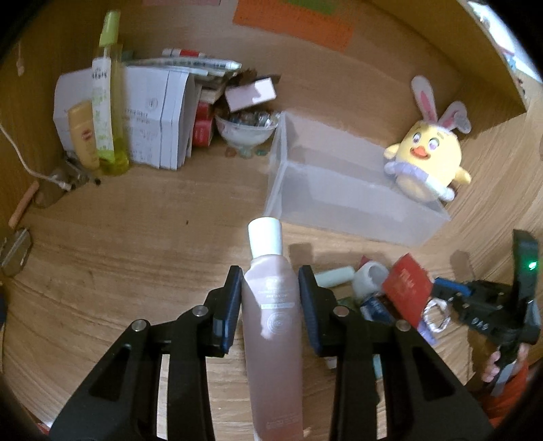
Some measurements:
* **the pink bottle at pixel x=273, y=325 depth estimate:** 9 cm
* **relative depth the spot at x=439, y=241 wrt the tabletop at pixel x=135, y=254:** 14 cm
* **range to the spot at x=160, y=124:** 21 cm
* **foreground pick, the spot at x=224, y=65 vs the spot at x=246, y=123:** the spot at x=224, y=65
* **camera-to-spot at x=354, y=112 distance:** 37 cm
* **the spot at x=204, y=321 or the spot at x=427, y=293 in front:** the spot at x=204, y=321
